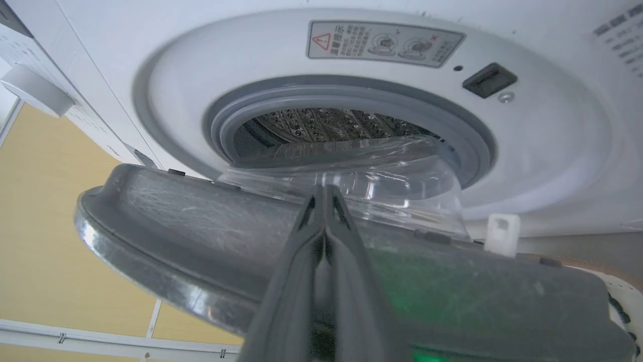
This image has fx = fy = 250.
How far is the grey gasket located at [352, 92] from where the picture was taken (millimeters)? Number only. (Use "missing" if it's out of view.)
177

The point at [515, 60] is further than the point at [563, 55] by how much (millimeters)? Number only.
24

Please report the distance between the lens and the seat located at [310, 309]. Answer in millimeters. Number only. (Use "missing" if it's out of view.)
missing

In this image, is the point at [560, 197] over 400 millimetres away from the camera?
no

